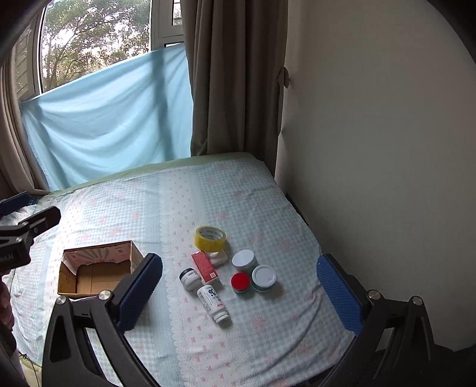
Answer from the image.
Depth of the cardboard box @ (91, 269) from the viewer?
approx. 46.9 centimeters
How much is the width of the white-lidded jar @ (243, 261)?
approx. 6.8 centimeters
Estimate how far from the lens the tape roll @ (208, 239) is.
approx. 53.4 centimeters
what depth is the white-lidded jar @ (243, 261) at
approx. 50.1 centimeters
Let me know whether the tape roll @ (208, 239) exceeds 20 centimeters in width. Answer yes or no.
no
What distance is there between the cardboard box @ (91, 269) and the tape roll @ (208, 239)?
approx. 46.6 centimeters
